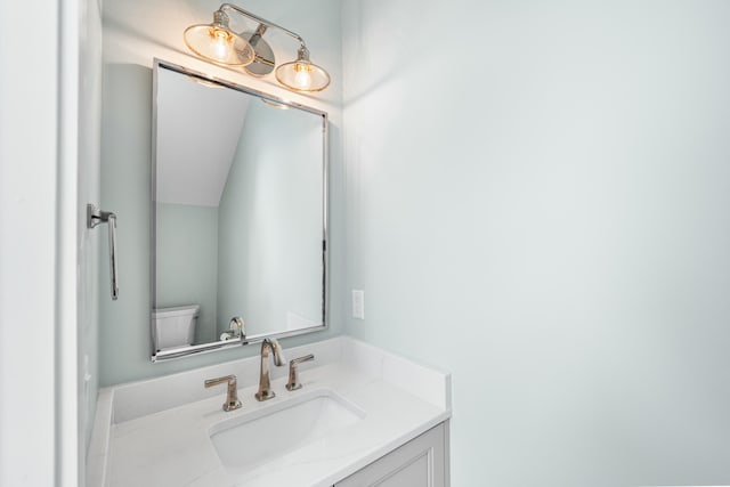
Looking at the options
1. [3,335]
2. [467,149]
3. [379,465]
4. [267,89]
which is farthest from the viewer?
[267,89]

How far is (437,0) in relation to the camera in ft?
3.37

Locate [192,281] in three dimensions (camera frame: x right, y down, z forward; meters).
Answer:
(-0.59, 0.13, 1.04)

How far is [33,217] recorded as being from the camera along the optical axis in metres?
0.30

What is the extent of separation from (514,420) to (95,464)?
3.21ft

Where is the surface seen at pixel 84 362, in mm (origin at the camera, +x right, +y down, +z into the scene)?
(-424, 180, 461)

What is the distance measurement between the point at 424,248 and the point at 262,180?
0.70 metres

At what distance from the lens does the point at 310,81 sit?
121 centimetres

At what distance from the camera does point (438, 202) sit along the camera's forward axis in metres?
1.03

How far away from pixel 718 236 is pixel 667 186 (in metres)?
0.12

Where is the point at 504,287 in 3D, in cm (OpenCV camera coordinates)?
(39, 13, 86)

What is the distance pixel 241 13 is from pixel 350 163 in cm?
65

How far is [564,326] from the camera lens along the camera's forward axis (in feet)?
2.45

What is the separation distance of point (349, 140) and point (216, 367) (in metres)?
1.06

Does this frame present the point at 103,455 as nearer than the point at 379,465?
Yes

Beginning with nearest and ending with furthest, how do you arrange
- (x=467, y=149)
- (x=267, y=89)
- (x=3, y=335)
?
1. (x=3, y=335)
2. (x=467, y=149)
3. (x=267, y=89)

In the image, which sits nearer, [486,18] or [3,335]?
[3,335]

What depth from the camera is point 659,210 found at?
62 centimetres

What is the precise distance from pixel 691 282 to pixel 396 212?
0.80 m

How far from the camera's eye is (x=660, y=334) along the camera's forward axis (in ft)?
2.01

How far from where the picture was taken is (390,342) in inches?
46.9

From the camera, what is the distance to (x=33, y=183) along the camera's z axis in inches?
12.0

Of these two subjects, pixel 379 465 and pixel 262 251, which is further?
pixel 262 251
